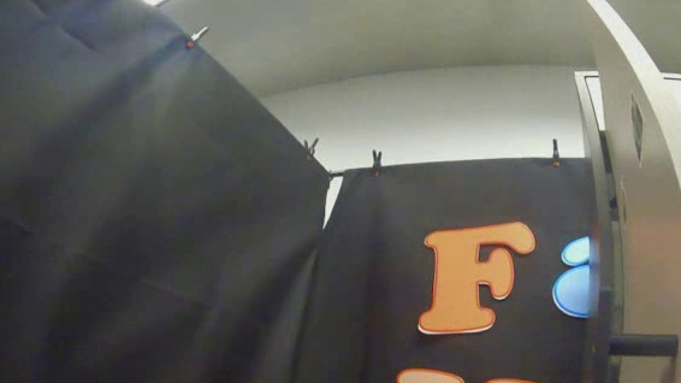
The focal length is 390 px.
**what depth is the spot at (527, 16) at**
136.1 cm from the camera.

**From where this photo was taken, how far away is the spot at (353, 166)?**
It's roughly 128.6 cm from the lens.

**Report the depth value at the spot at (302, 354).**
The camera is 80.6 cm from the spot at (302, 354).

**Which sits closer to the camera, the spot at (433, 208) or the spot at (472, 323), in this frame?**
the spot at (472, 323)

**What's the as-the-crow-flies distance from the spot at (472, 323) to the spot at (527, 16)?**
roughly 144.5 cm

**i need the depth for the spot at (430, 218)**
100.1 cm, roughly.

